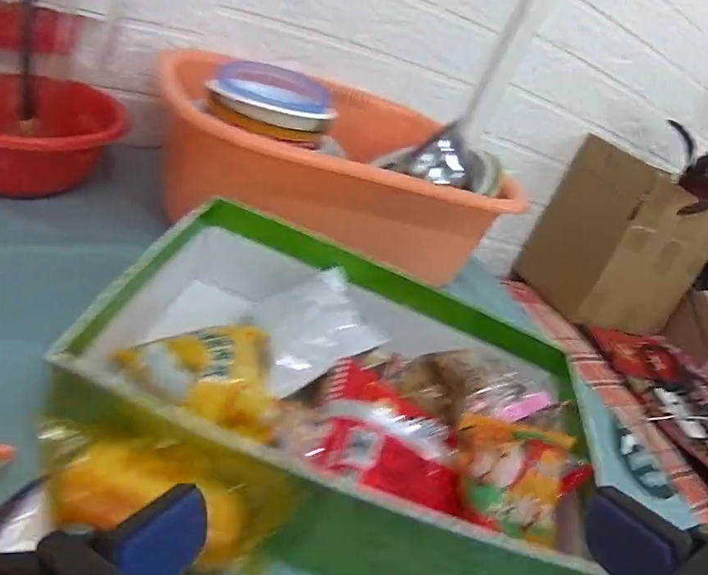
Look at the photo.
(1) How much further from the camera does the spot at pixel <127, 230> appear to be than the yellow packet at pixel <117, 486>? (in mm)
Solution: roughly 251mm
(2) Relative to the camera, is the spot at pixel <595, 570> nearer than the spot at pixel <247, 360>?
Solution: yes
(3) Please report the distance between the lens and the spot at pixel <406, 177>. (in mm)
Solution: roughly 439mm
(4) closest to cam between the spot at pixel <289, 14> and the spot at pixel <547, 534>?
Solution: the spot at pixel <547, 534>
